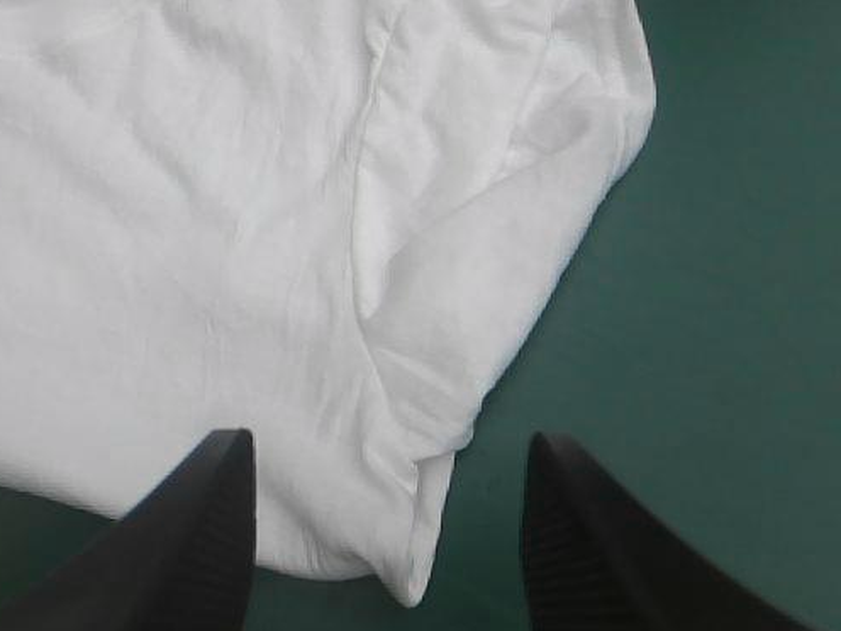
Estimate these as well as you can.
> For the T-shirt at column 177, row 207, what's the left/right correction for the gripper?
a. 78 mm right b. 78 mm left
b.
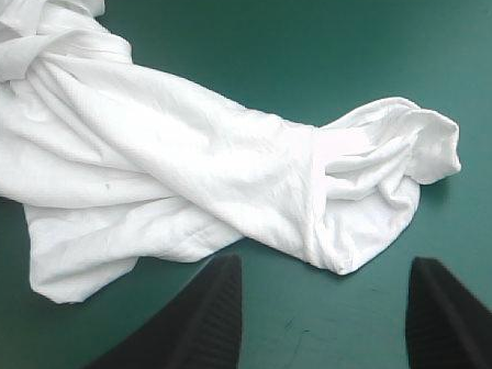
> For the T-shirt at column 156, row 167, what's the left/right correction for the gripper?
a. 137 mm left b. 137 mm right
a.
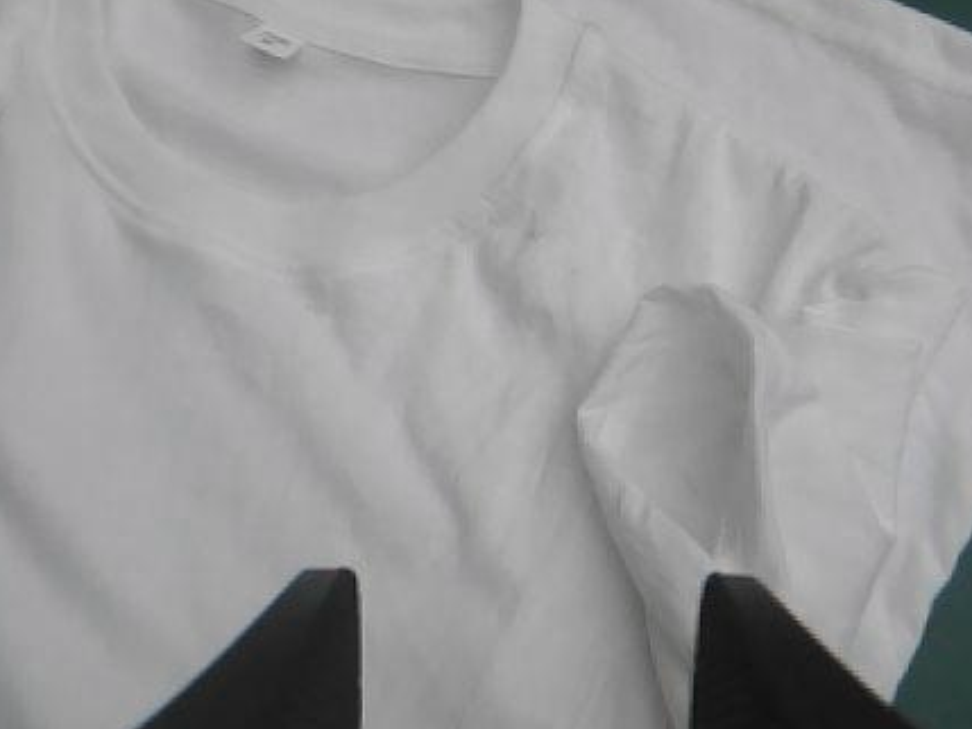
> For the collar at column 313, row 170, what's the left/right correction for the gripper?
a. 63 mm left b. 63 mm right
a.
